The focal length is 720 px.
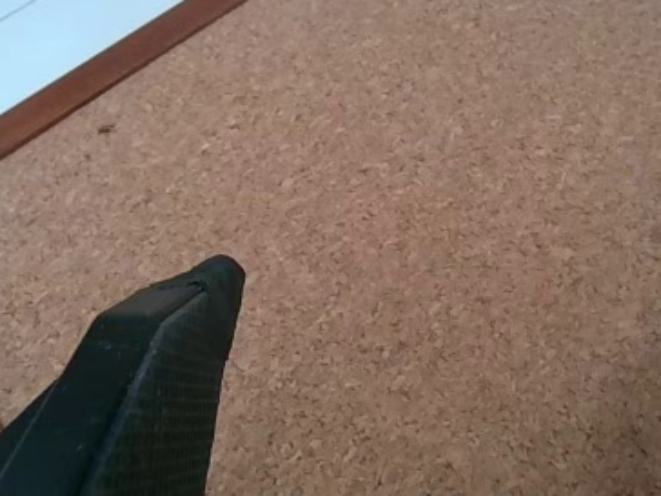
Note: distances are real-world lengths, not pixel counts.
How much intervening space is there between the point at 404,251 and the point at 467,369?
0.034 metres

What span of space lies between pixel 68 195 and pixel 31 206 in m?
0.011

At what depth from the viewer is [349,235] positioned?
0.174 m

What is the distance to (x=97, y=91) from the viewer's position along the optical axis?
23.3 centimetres

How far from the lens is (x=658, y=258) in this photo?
150mm

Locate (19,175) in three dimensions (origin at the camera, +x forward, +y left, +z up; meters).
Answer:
(0.218, 0.091, 0.021)

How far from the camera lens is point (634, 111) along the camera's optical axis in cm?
17.7

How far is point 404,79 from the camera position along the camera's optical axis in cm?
20.5

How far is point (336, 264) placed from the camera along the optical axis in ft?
0.558

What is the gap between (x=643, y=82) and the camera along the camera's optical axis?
0.182m

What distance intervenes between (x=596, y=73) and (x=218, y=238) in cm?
11.1

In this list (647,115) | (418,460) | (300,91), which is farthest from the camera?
(300,91)

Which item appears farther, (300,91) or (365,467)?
(300,91)

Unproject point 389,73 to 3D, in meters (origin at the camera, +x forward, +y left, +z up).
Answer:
(0.208, -0.017, 0.051)

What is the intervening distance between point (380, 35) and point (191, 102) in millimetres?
61

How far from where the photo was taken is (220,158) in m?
0.202

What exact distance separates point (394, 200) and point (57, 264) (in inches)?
3.51

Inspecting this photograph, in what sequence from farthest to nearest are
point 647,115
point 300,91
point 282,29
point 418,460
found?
point 282,29 → point 300,91 → point 647,115 → point 418,460

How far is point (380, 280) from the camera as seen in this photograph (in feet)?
0.539

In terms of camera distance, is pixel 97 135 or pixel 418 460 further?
pixel 97 135

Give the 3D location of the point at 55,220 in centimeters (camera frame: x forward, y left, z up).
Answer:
(20.2, 7.4, 0.8)

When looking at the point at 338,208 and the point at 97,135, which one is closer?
the point at 338,208
